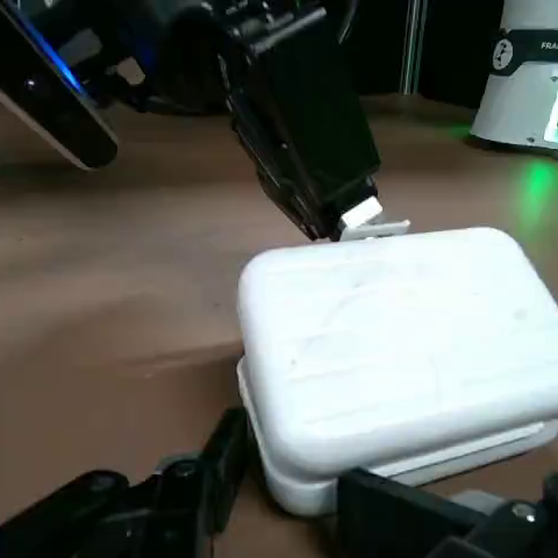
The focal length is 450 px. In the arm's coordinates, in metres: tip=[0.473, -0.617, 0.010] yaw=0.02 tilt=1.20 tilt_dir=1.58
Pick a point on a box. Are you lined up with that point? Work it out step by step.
Box: pixel (415, 350)
Spot straight below the gripper: (300, 431)
Offset right in the image: about 0.036 m
Offset up in the image: about 0.000 m
Image right, in the arm's axes = (cos(yaw), sin(yaw)) = (cos(0.02), sin(0.02)) = (1.000, 0.020)
Image up, in the arm's axes = (-sin(yaw), cos(yaw)) = (-0.020, 1.000)
Move = offset right * image right + offset up * image up = 0.036 * (1.000, 0.020) + 0.000 * (-0.020, 1.000) = (0.036, 0.001) m
New position = tip + move = (0.473, -0.617) + (0.036, 0.001) = (0.509, -0.616) m
Distance to move = sqrt(0.036^2 + 0.001^2) = 0.036 m
Lined up (within 0.02 m)? 0.036 >= 0.02, so no
